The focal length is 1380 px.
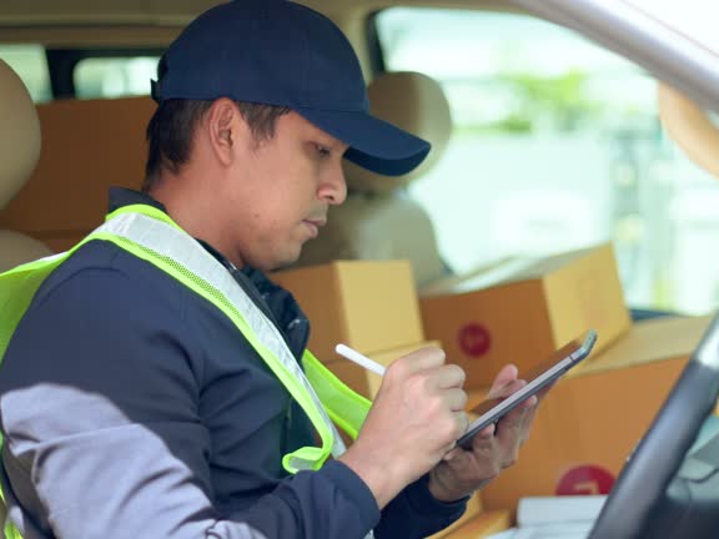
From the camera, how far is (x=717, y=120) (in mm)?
953

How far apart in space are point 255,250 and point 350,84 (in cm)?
22

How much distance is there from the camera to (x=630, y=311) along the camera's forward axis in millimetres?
3517

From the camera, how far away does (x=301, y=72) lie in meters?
1.56

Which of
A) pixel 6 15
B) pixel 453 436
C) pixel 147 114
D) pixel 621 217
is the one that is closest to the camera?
pixel 453 436

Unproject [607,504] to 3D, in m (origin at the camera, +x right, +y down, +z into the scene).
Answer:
(0.19, 0.18, 1.07)

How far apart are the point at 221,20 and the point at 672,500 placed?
2.67 feet

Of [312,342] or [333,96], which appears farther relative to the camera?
[312,342]

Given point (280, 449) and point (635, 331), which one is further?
point (635, 331)

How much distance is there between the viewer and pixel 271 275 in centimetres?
275

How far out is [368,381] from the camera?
8.28ft

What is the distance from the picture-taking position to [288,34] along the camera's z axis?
1.58 meters

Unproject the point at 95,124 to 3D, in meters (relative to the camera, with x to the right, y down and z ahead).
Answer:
(-0.51, -0.28, 2.65)

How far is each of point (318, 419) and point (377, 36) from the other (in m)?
2.20

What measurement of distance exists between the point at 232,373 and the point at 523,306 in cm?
157

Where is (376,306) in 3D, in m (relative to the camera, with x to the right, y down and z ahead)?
(0.03, 0.07, 2.75)

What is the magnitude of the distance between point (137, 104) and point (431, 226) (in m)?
1.09

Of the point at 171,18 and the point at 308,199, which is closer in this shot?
the point at 308,199

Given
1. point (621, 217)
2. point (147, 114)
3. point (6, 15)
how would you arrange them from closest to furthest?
point (147, 114) < point (6, 15) < point (621, 217)

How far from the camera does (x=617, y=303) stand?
3180 mm

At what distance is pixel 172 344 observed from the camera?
4.43 ft

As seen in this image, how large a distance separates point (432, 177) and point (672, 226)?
4.68m

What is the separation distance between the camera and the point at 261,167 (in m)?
1.59
